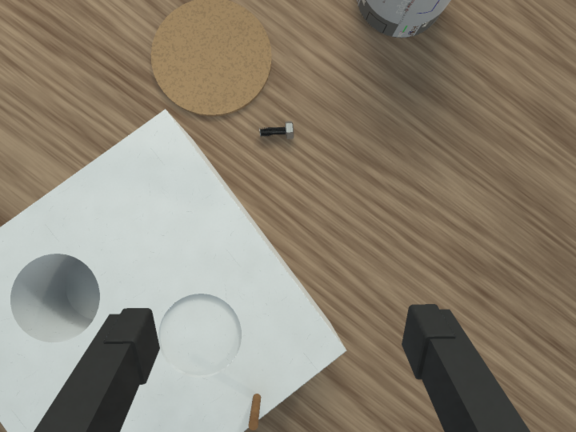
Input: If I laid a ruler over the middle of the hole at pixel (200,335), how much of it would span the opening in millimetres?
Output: 50
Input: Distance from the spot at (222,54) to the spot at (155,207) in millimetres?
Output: 149
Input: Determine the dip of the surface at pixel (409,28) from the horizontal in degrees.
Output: 90
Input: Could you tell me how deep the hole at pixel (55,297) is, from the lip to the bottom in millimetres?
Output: 54
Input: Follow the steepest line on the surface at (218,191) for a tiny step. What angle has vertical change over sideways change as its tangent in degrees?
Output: 0
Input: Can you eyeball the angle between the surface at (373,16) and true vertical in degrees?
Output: 0
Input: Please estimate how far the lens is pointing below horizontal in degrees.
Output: 87
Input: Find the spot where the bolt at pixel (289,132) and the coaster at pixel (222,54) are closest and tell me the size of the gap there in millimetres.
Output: 23
